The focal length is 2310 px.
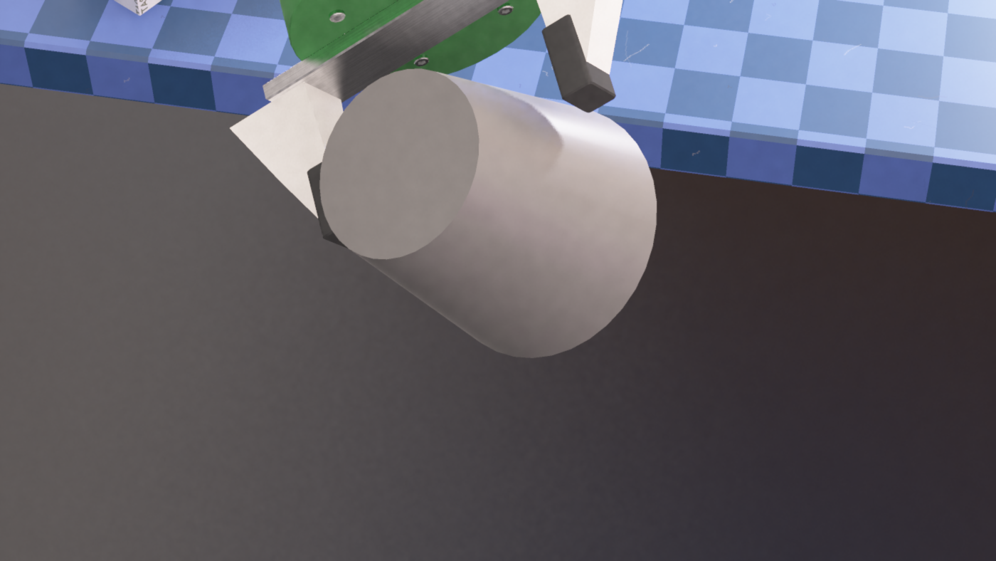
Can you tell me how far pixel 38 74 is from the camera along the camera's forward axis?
1089mm

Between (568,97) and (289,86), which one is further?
(289,86)

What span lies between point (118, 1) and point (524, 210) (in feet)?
1.597

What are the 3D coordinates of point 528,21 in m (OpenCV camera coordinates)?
(0.010, -0.083, 0.739)

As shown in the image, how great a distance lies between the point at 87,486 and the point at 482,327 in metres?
1.369

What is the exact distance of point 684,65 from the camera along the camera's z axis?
3.481 feet

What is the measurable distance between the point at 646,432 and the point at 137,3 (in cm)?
103.6

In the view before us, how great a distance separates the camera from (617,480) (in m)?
2.003

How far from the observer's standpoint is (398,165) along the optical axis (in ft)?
2.160

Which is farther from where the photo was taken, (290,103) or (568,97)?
(290,103)

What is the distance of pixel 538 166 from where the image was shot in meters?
0.661

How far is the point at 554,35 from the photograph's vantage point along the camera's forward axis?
677 mm

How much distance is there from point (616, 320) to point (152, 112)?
0.534 m

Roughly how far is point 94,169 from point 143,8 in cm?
119.9

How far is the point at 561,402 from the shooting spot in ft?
6.763

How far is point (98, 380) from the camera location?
2.085 metres

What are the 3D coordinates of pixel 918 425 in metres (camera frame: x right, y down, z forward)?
(0.371, 0.128, 2.039)

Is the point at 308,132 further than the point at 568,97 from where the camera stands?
Yes

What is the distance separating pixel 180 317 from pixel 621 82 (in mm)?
1142

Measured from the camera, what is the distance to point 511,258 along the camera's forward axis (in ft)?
2.173

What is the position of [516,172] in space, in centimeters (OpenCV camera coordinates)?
(0.5, -3.0, 65.3)
